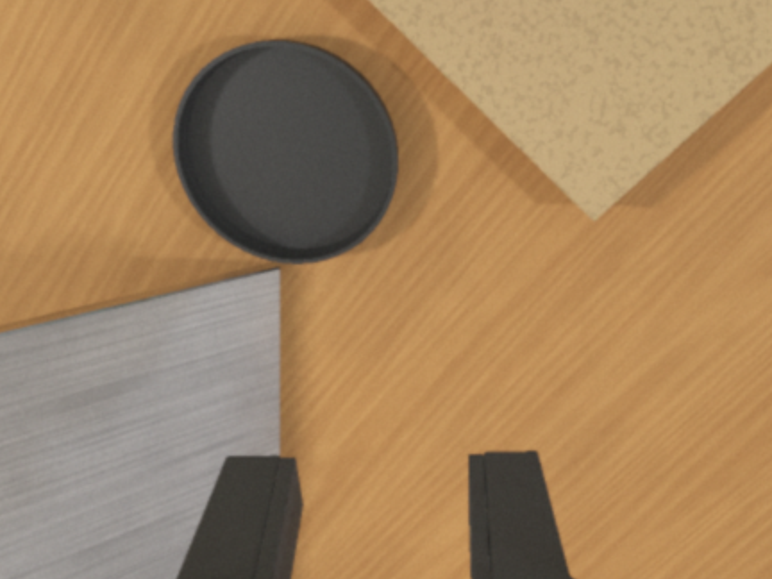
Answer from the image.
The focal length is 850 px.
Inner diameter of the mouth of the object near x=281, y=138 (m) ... 0.049 meters
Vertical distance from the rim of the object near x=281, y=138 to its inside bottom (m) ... 0.006 meters
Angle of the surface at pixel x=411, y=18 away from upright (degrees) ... 90 deg
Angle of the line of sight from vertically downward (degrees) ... 26 deg
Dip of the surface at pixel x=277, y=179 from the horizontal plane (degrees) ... 0 deg
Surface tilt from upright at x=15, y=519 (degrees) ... 43 deg
